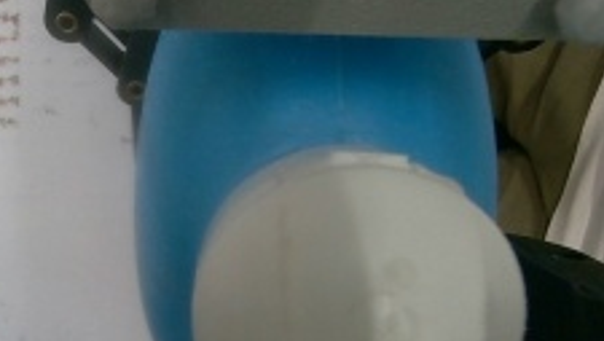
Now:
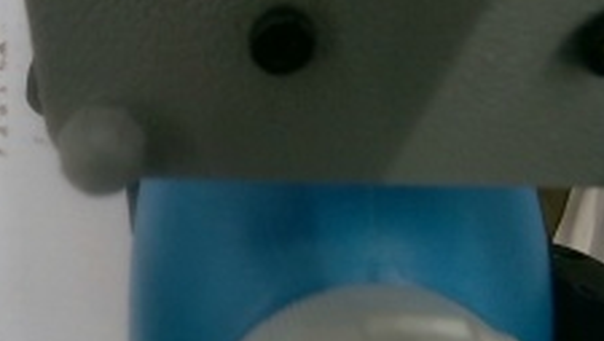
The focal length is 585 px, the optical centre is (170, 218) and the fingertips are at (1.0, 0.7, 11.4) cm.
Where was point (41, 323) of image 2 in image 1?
[48, 290]
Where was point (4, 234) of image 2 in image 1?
[14, 201]
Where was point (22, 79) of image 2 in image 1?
[36, 47]
